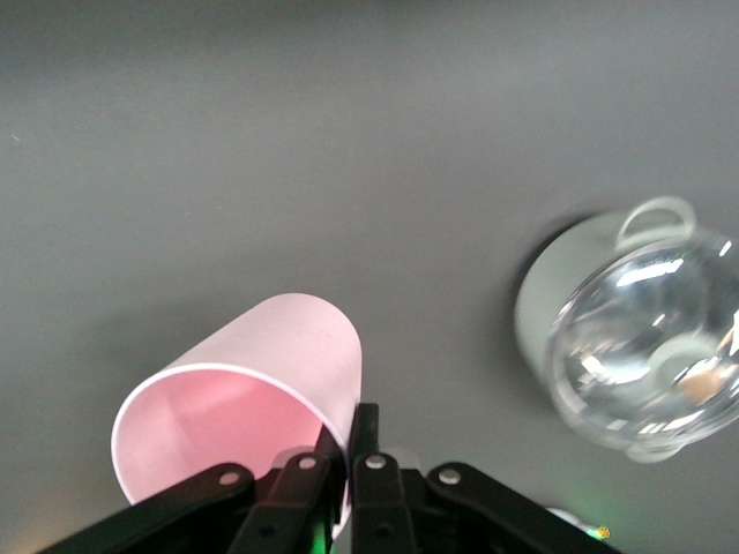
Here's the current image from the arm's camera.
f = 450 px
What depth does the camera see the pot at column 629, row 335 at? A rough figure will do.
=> around 22 inches
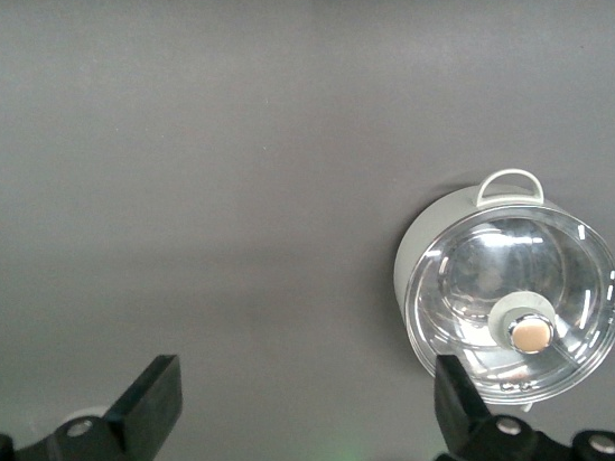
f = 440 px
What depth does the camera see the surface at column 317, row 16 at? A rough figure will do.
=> around 21 inches
